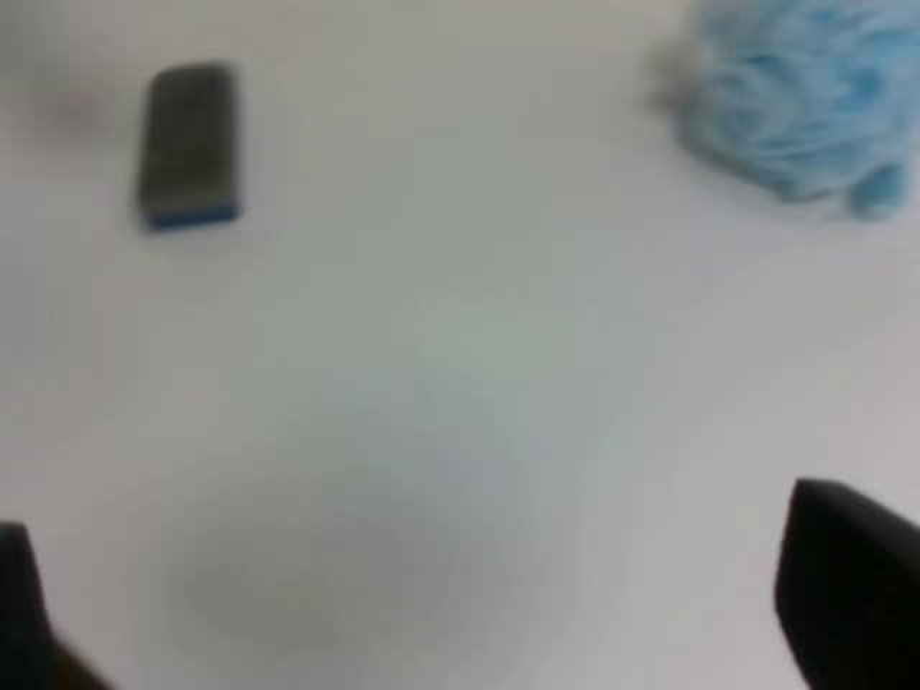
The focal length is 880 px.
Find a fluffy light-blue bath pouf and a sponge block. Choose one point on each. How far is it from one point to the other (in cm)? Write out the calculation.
Fluffy light-blue bath pouf: pixel (797, 102), depth ≈ 44.4 cm
Sponge block: pixel (187, 144), depth ≈ 52.5 cm
Difference in the image plane ≈ 33.0 cm
Depth difference = 52.5 - 44.4 = 8.1 cm
Distance = √(difference in the image plane² + depth difference²) = √(33.0² + 8.1²) = 34.0 cm
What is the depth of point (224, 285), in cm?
47.8
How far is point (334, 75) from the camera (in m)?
0.56
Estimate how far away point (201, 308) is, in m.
0.47
